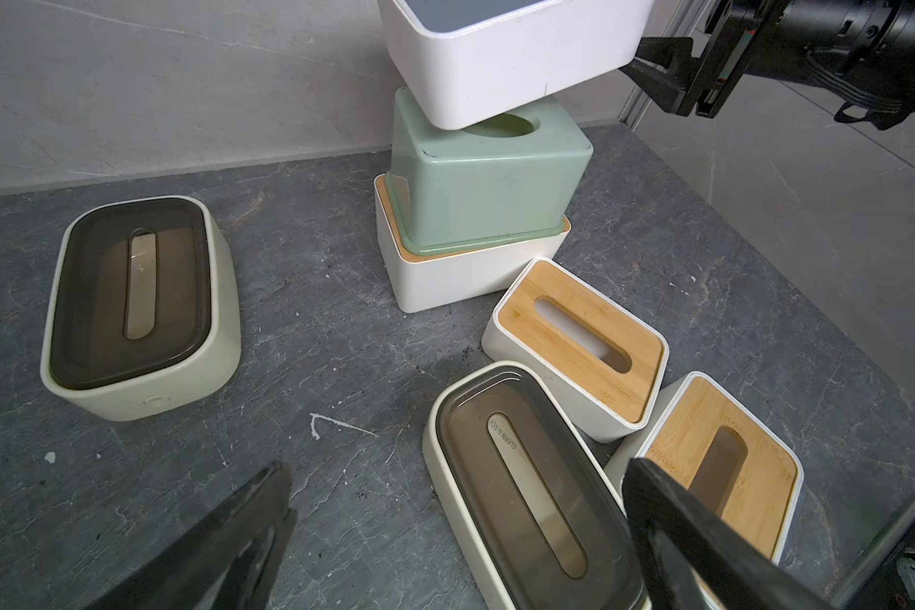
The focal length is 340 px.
Before grasping, in my camera's picture, do I need to go up or down to point straight at the white box at (482,58)? Use a full sentence.
Answer: In my own camera frame, to point at the white box at (482,58) I have to go up.
What's the spacing between the jaw tips and the dark lid at (132,291)? In centimetres, please. Use a full sentence.
Answer: The dark lid at (132,291) lies roughly 36.2 cm from the fingertips.
If you want to line up with the white box at (482,58), is it a left or a right move? Use a full sentence.
Answer: To line up with the white box at (482,58), the gripper must shift right.
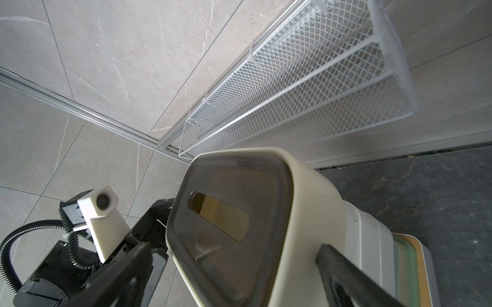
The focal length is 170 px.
Before grasping, in my camera's picture, do I need to go up or down to point straight at the dark lid? Use a full sentence.
Answer: In my own camera frame, to point at the dark lid I have to go down.
If you want to line up with the dark lid, is it a left or a right move? Use a full sentence.
Answer: To line up with the dark lid, the gripper must shift left.
